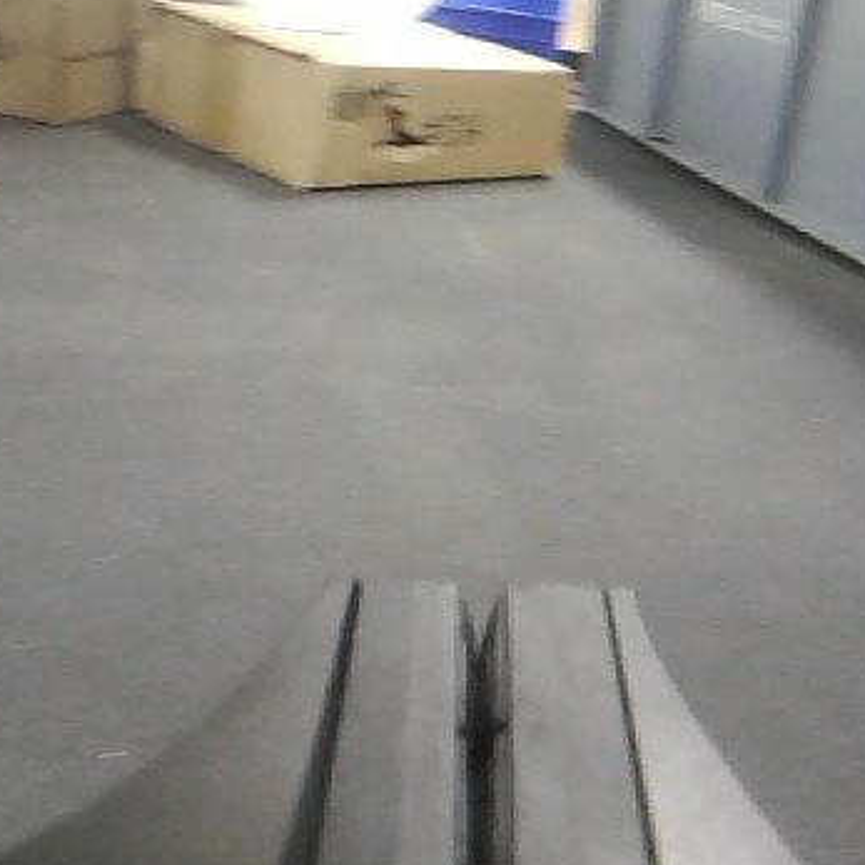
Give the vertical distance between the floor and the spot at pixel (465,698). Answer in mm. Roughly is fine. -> 155
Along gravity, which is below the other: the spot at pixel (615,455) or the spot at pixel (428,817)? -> spot at pixel (615,455)
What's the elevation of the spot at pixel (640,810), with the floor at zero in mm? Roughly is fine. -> 158
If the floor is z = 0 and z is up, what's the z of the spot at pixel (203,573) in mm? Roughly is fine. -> 0
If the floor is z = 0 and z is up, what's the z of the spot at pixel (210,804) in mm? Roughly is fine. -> 156
